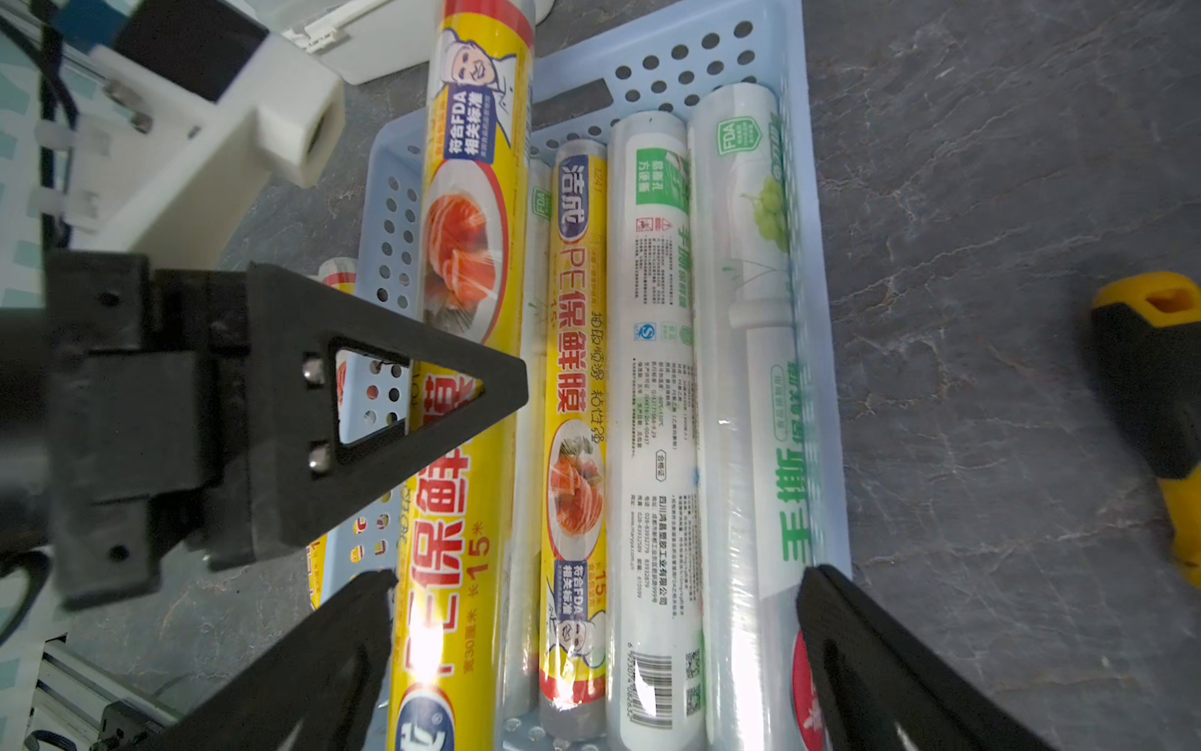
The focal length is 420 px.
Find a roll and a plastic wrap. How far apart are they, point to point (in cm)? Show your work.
Roll: at (657, 692), depth: about 18.7 cm
Plastic wrap: at (757, 522), depth: about 18.3 cm
Offset in the image plane: about 8.4 cm
Depth offset = 18.7 - 18.3 = 0.4 cm
Straight-line distance = sqrt(offset in the image plane^2 + depth offset^2) = sqrt(8.4^2 + 0.4^2) = 8.4 cm
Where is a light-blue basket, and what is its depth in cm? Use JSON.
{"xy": [702, 45], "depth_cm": 20.9}
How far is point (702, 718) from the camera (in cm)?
19.0
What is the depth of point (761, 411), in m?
0.190
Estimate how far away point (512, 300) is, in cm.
16.0
